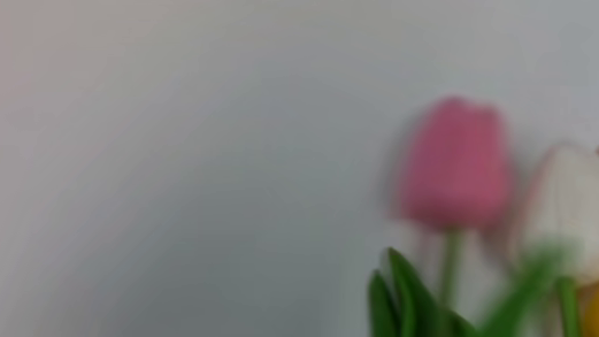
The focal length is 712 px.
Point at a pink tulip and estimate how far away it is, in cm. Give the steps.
Position in the image: (459, 167)
Endpoints: (400, 187), (501, 215)
Apparent span = sqrt((501 - 400)^2 + (215 - 187)^2) = 105 px
Actual span: about 3.7 cm
Depth = focal length * actual span / apparent span = 712 * 3.7 / 105 = 25.1 cm
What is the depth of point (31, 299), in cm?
26.3
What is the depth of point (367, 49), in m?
0.285
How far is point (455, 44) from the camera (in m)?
0.285
